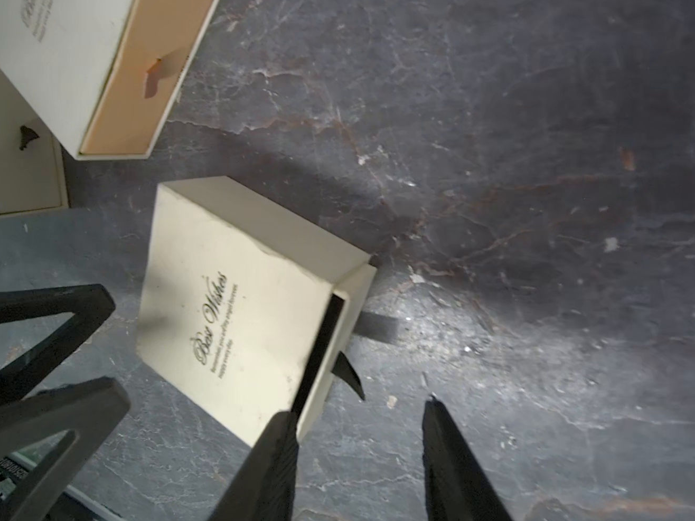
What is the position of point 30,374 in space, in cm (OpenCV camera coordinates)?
(-14.0, 4.7, 16.3)

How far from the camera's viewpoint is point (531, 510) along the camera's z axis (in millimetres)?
144

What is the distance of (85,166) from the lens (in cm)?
20.6

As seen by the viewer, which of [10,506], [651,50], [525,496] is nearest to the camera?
[651,50]

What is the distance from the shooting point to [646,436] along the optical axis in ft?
0.40

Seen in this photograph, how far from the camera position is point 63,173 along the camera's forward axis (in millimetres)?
214

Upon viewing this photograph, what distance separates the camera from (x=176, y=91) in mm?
166

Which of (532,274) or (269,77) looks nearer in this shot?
(532,274)

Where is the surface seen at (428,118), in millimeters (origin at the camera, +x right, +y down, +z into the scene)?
(29, -48, 124)

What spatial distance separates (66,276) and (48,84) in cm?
13.4

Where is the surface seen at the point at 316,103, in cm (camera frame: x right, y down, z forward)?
(-1.3, -5.9, 14.0)

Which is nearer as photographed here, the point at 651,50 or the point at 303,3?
the point at 651,50

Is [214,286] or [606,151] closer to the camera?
[606,151]

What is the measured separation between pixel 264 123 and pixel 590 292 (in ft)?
0.45

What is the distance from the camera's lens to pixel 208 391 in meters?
0.15

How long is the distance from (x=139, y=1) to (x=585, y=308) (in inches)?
7.29

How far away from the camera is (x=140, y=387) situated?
9.14 inches

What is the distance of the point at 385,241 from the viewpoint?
0.14 meters

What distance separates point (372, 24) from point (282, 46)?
39 mm

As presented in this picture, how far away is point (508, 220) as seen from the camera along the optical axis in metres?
0.12

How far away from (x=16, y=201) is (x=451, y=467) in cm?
24.5

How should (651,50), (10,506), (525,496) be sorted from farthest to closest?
(525,496)
(10,506)
(651,50)

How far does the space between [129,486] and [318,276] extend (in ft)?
0.83
